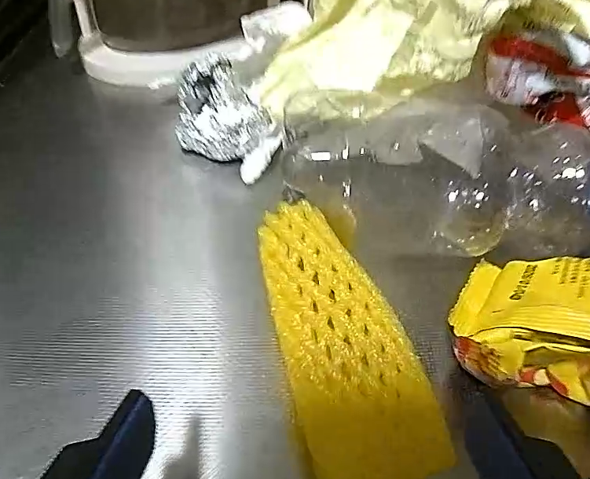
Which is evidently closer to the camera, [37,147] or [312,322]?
[312,322]

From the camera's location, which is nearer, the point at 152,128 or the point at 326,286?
the point at 326,286

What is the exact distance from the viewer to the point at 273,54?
235 mm

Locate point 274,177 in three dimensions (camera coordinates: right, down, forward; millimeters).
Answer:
(-10, -30, 232)

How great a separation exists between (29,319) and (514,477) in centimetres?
17.9

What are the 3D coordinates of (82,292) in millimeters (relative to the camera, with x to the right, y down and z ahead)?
(-87, 21, 184)

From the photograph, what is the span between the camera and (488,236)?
0.567ft

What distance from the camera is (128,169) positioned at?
0.238 metres

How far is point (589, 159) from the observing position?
0.553 feet

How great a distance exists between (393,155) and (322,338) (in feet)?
0.213

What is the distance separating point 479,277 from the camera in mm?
172

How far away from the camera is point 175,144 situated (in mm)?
252

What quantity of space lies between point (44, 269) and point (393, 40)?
174mm

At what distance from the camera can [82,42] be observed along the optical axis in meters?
0.308

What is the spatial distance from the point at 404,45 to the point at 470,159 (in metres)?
0.053

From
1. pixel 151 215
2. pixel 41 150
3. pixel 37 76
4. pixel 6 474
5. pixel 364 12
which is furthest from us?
pixel 37 76

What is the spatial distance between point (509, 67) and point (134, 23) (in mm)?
231

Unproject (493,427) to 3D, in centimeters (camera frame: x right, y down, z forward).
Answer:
(4.4, 4.1, 9.4)

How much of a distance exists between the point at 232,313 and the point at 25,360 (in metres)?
0.084

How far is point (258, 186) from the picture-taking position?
0.228m

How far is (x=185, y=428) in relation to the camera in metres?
0.147

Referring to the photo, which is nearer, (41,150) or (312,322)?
(312,322)

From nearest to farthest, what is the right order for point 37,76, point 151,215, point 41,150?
point 151,215 → point 41,150 → point 37,76
